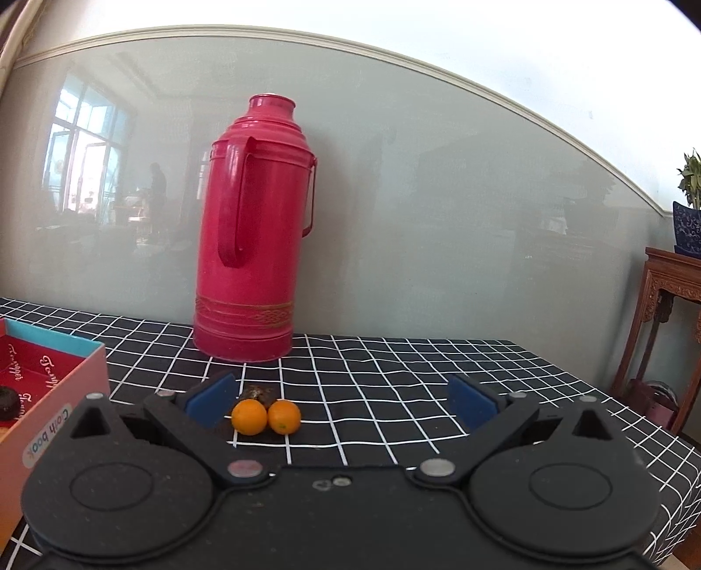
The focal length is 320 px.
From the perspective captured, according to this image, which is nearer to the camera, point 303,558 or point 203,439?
point 303,558

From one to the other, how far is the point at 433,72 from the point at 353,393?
597mm

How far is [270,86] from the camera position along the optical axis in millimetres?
459

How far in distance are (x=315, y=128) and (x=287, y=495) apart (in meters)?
0.547

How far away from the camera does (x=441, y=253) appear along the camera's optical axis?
0.592 meters

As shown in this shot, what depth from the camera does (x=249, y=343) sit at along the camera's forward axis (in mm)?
397

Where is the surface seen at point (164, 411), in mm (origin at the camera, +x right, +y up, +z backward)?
(-47, -30, -74)

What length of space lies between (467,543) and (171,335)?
0.483 m

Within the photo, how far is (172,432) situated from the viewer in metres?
0.064

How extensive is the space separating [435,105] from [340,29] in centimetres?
24.0

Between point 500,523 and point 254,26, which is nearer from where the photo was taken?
point 500,523

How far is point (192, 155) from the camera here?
0.456 m

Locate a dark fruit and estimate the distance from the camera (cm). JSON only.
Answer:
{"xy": [259, 391], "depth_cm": 29.0}

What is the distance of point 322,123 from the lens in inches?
19.44

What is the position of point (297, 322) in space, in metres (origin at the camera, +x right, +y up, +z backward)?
(-0.078, -0.042, -0.552)

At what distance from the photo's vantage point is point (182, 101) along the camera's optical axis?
42.9 cm

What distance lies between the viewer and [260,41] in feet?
1.419

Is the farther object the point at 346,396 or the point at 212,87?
the point at 212,87
